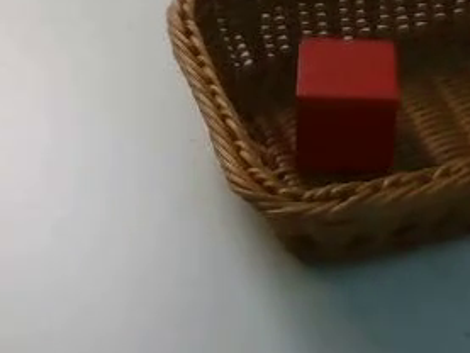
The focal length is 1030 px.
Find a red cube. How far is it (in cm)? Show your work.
Position in the image: (345, 94)
Edge pixels: (347, 41), (347, 172)
Size in the image = 172 - 41 = 131 px
Real size ≈ 6.9 cm
Distance from the camera = focal length × real size / size in the image = 1030 × 6.9 / 131 = 54.3 cm
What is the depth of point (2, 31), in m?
0.64
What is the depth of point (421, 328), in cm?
49.3
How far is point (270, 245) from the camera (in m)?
0.53
